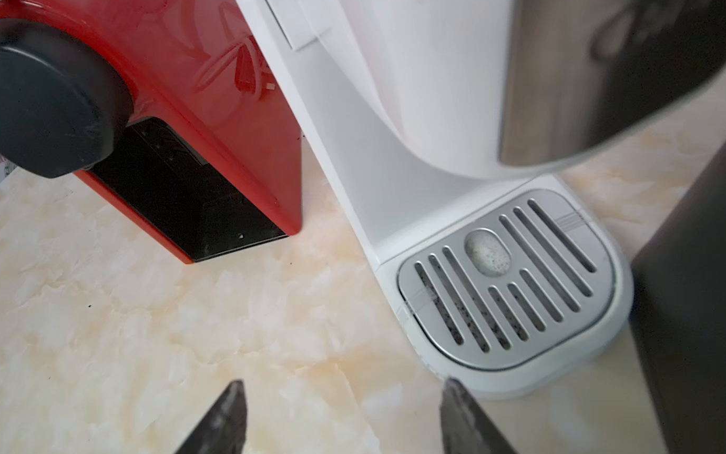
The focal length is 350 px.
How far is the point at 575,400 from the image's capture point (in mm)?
181

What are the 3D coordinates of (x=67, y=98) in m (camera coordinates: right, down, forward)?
(-0.123, -0.050, 0.137)

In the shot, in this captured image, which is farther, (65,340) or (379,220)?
(65,340)

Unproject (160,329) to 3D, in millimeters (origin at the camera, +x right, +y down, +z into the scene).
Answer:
(-159, 74, 272)

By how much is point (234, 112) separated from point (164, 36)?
0.06 meters

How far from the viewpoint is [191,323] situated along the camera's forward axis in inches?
10.47

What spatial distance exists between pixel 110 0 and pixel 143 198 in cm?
12.9

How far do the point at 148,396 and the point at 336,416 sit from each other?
0.467 ft

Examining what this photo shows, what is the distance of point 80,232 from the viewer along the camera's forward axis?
363 mm

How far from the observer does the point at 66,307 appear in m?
0.32

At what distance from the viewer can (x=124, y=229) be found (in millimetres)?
344

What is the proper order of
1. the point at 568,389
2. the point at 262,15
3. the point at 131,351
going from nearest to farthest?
the point at 262,15
the point at 568,389
the point at 131,351

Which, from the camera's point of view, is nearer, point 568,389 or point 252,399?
point 568,389

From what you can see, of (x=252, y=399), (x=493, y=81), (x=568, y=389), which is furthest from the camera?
(x=252, y=399)

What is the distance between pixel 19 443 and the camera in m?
0.26

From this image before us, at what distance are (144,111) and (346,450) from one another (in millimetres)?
198

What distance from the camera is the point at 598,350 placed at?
0.17m

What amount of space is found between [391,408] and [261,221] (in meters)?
0.17

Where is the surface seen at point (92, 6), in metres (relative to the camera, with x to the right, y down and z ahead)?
(-0.120, -0.091, 0.143)

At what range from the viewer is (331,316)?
0.24 m

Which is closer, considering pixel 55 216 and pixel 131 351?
pixel 131 351

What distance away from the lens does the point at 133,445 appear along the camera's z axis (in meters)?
0.23

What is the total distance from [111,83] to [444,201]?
178mm
